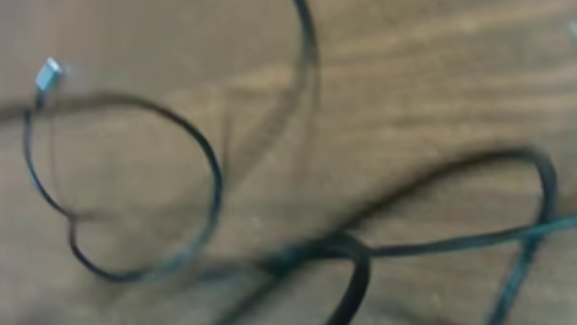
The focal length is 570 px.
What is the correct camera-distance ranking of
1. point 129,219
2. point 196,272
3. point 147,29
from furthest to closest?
point 129,219
point 147,29
point 196,272

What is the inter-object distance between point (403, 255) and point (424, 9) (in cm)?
10.5

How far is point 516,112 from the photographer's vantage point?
0.20 metres

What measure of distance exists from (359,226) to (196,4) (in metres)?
0.19

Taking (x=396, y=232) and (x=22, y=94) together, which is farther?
(x=22, y=94)

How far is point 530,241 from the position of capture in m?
0.20

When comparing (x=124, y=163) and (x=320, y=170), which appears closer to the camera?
(x=320, y=170)

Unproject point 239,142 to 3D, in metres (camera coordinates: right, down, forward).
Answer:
(-0.027, -0.011, 0.344)

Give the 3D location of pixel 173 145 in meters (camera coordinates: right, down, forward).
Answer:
(-0.075, -0.011, 0.406)

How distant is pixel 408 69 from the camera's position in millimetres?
242

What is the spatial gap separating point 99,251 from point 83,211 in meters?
0.05

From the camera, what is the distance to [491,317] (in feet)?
0.69

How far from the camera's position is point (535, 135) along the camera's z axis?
196mm

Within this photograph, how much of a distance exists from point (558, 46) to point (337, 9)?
4.55 inches

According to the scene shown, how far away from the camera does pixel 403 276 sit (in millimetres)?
247

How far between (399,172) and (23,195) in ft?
1.82

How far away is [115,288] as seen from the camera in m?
0.49

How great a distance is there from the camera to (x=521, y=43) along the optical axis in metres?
0.20

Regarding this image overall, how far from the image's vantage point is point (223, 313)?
14.34 inches

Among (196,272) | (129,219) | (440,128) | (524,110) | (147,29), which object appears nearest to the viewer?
(524,110)

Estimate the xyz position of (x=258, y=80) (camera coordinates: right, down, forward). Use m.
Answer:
(-0.015, -0.045, 0.328)

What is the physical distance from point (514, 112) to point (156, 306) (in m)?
0.32

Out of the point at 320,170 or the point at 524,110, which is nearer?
the point at 524,110
